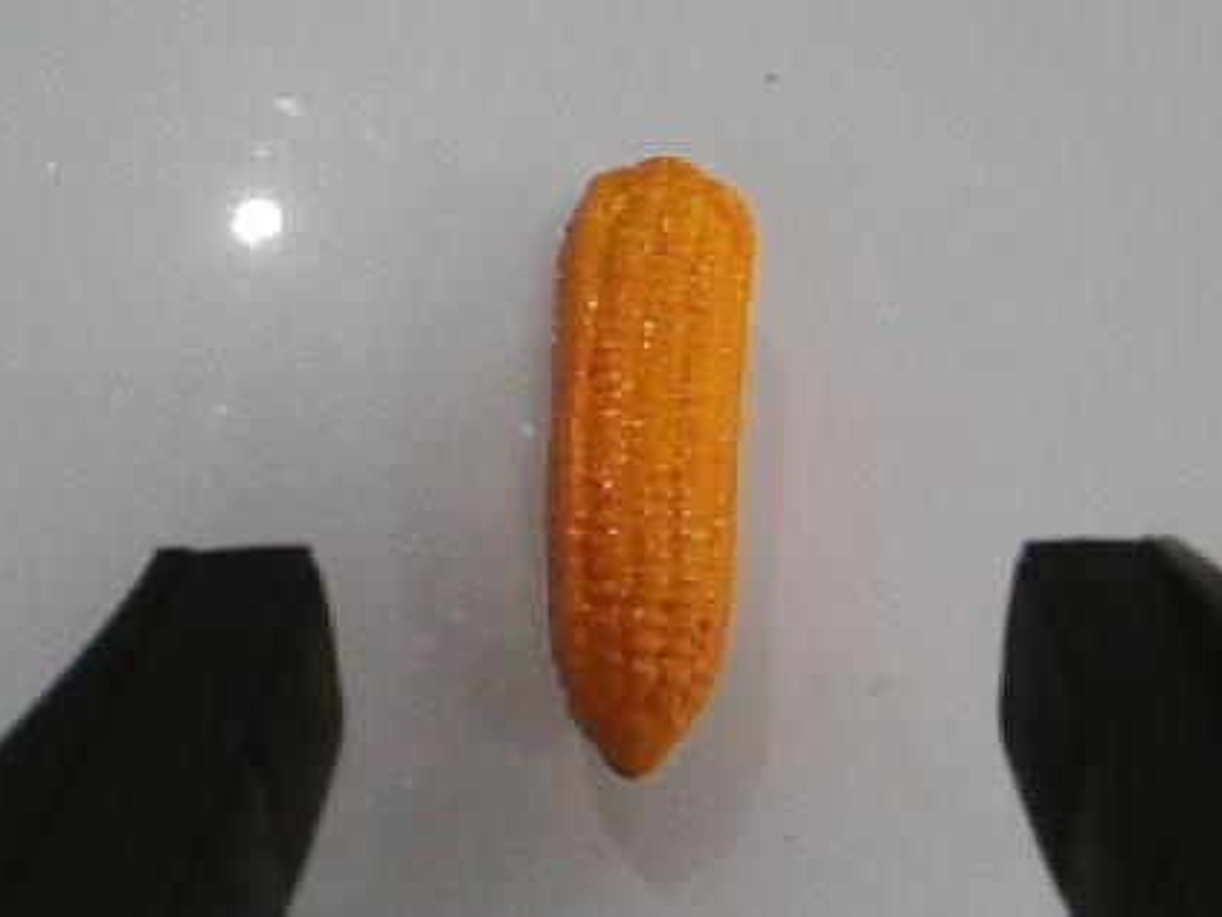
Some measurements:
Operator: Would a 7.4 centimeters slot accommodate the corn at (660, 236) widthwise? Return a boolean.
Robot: True
